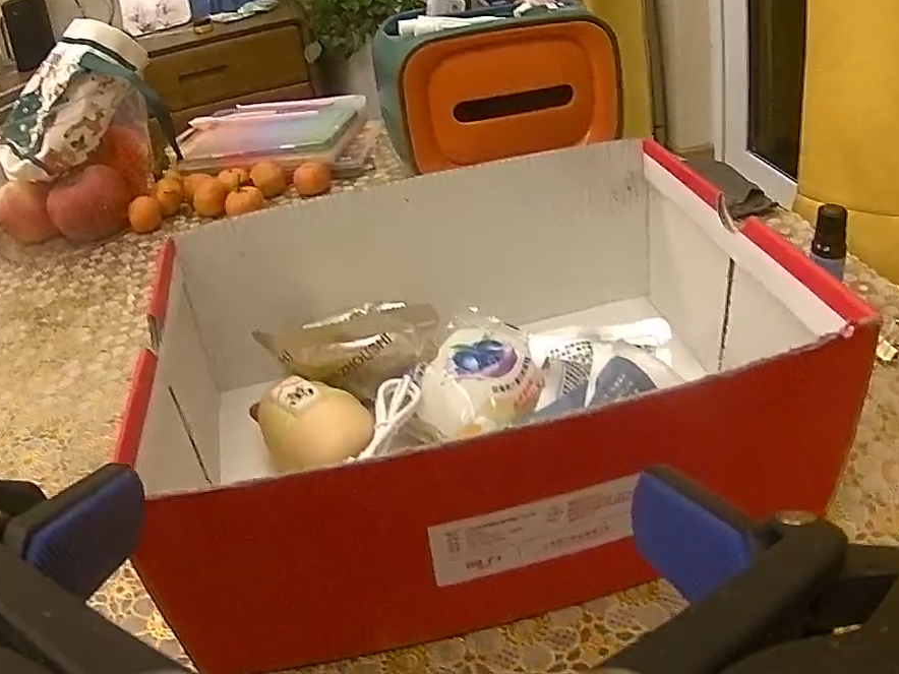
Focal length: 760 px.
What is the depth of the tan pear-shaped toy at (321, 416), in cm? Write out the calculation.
Physical size ≈ 4.9 cm
Opposite edges: (264, 441), (359, 401)
Size in pixels = √((359 − 264)² + (441 − 401)²) = 103 px
Depth = focal length × physical size / size in pixels = 760 × 4.9 / 103 = 36.2 cm
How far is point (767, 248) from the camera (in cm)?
30.0
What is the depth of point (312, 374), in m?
0.374
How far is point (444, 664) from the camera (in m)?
0.270
